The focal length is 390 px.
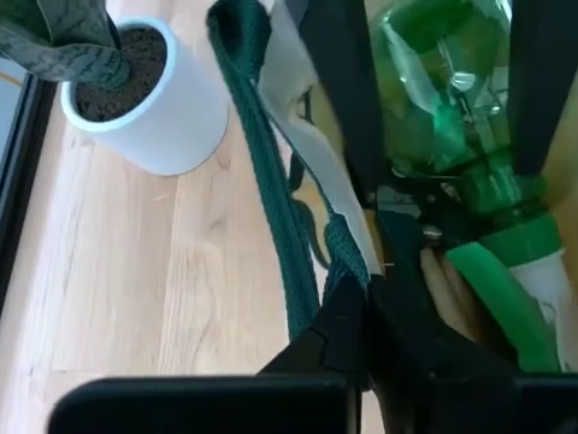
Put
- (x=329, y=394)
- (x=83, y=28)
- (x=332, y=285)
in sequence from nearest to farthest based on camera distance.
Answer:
(x=329, y=394) < (x=332, y=285) < (x=83, y=28)

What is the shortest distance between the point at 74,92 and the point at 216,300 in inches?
6.92

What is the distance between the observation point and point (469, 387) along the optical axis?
0.143ft

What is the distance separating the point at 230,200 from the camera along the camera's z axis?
0.30m

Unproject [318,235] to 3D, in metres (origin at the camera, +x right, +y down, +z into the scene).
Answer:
(0.009, 0.006, 0.115)

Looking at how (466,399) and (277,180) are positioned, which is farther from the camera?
(277,180)

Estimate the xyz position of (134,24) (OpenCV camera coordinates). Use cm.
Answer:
(-10.6, -13.3, 27.9)

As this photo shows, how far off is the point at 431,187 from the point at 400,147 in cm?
1.7

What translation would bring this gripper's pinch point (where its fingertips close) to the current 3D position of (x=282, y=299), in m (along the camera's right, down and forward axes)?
(-0.023, 0.035, 0.151)

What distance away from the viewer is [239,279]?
276mm

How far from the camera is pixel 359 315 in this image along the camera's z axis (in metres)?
0.08

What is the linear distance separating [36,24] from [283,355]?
22.3 centimetres

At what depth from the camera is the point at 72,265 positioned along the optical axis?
33.2 centimetres

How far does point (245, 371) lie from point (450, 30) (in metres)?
0.22

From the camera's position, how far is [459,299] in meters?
0.11

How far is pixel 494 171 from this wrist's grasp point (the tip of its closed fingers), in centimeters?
5.5

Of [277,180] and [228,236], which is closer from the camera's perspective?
[277,180]

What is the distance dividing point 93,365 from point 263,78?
27.4 cm

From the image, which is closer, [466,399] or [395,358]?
[466,399]

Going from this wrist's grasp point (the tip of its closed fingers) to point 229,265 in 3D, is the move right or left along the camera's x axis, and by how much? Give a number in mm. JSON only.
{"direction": "left", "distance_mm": 61}

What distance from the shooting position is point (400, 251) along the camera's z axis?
0.12 metres

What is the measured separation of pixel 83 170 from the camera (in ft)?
1.19

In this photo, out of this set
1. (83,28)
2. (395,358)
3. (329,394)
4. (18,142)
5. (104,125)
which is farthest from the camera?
(18,142)

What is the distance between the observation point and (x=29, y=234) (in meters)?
0.36

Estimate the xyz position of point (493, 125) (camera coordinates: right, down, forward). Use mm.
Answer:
(63, -28, 116)

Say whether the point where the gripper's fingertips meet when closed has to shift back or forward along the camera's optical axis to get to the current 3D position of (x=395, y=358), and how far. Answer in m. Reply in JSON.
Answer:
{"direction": "back", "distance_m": 0.036}

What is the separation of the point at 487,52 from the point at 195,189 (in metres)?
0.24
